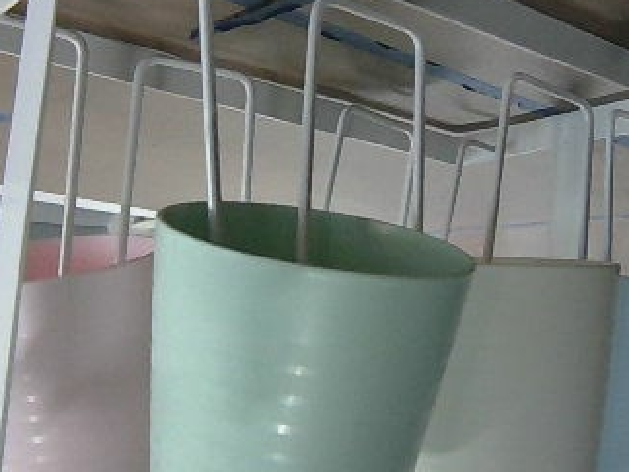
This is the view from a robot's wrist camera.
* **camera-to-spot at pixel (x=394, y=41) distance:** 0.291 meters
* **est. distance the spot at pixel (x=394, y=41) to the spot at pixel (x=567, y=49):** 0.058 meters
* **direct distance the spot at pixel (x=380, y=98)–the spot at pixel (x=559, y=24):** 0.123 meters
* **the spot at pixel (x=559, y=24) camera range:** 0.261 meters
